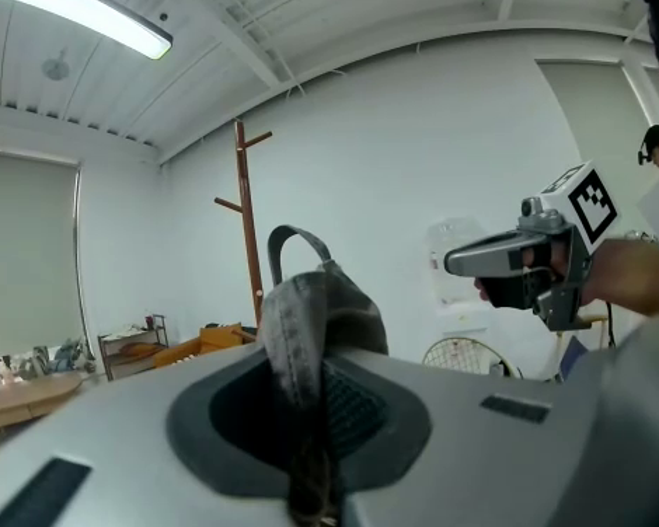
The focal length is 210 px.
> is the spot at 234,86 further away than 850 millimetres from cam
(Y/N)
Y
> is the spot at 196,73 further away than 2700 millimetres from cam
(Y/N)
N
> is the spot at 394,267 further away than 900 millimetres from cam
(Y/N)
Y
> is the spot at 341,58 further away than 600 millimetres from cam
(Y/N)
Y
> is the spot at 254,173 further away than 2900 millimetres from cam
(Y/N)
N
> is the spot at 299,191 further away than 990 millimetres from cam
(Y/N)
Y
